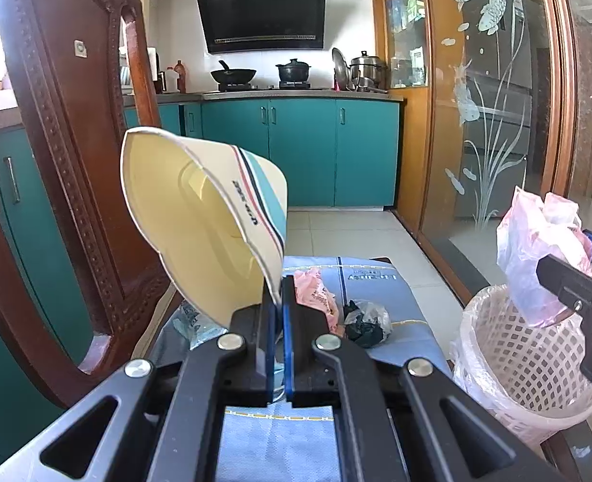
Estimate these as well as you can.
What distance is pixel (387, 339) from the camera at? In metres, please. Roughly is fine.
Around 0.4 m.
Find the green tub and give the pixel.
No green tub in view, so I can't say.
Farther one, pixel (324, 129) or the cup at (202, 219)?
Pixel (324, 129).
